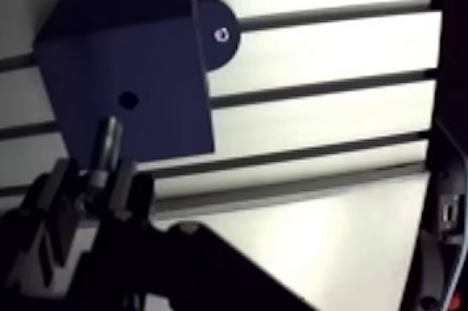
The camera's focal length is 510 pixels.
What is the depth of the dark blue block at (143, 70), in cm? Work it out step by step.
Physical size: about 7.4 cm
Edges: (46, 86), (202, 62)
Size in the image = sqrt((202 - 46)^2 + (86 - 62)^2) = 158 px
Depth = focal length * physical size / size in the image = 510 * 7.4 / 158 = 23.9 cm
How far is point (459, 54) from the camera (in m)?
1.354
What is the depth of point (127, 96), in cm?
24.2
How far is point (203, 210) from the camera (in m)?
0.360
